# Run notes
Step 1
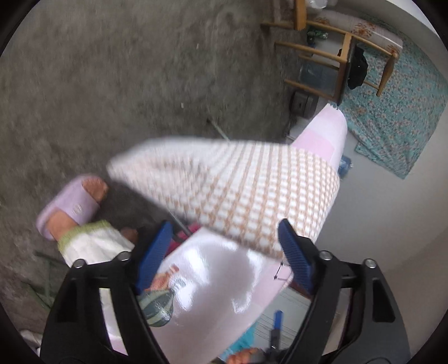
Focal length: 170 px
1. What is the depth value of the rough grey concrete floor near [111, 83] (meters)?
0.304 m
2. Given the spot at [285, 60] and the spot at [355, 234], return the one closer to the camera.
the spot at [285, 60]
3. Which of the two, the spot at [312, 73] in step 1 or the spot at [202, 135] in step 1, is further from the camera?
the spot at [312, 73] in step 1
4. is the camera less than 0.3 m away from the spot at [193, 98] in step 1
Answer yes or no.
no
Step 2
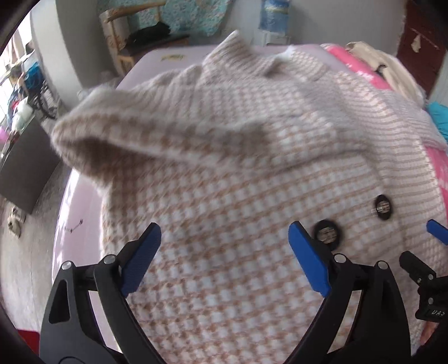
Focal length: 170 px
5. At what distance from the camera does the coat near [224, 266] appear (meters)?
0.109 m
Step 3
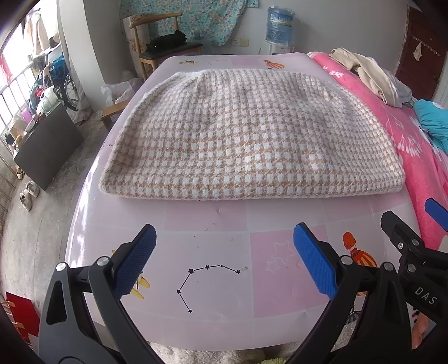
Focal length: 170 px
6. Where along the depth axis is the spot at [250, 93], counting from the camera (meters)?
0.240 m
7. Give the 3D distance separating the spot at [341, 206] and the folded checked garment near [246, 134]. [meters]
0.159 m
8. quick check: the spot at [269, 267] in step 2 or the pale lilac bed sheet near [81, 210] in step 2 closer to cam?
the spot at [269, 267] in step 2
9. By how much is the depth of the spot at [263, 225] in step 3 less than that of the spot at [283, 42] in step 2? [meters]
0.909 m
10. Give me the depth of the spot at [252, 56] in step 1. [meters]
0.648 m
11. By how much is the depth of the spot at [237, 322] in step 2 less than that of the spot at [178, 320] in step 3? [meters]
0.041 m
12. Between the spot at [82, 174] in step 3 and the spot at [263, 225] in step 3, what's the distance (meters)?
1.168 m
